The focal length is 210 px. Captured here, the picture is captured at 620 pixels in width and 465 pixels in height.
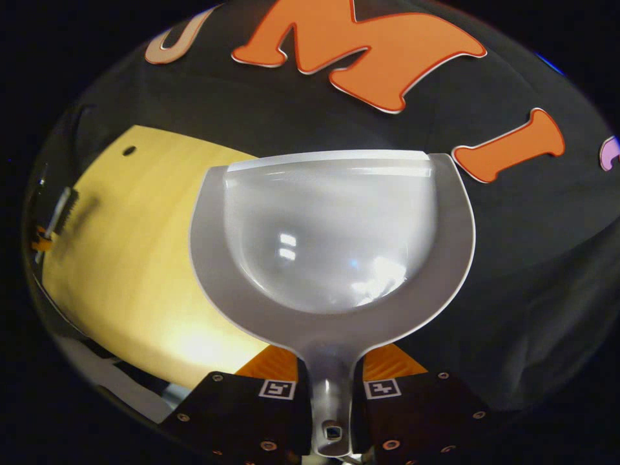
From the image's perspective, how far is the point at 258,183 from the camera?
16.2 centimetres

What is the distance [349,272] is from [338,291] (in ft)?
0.058

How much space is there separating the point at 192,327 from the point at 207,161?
0.449 metres

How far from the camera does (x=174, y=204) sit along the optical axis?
36.3 centimetres

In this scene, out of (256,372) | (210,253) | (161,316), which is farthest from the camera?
(161,316)

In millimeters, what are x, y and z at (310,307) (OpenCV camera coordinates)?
(-1, 62, 140)

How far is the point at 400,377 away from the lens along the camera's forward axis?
0.061 metres

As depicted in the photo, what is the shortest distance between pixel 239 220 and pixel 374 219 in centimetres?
10.7

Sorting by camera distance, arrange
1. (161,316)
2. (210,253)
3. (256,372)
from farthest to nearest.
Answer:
(161,316), (210,253), (256,372)

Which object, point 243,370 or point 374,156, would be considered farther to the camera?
point 374,156

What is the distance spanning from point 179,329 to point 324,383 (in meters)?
0.353

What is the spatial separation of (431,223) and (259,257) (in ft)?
0.453

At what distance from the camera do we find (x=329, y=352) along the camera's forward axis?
0.096 m

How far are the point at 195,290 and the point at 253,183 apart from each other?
281 mm

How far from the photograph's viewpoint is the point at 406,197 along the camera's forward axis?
0.478ft

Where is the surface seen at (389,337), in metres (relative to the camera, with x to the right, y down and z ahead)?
(0.045, 0.068, 0.098)

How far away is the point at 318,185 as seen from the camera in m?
0.154

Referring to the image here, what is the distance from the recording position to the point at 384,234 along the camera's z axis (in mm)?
146

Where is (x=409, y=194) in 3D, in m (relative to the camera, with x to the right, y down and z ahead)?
(0.077, -0.034, 0.146)

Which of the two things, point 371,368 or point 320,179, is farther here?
point 320,179

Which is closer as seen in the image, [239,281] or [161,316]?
[239,281]

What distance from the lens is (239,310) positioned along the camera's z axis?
0.119 metres

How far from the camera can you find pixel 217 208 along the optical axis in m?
0.158
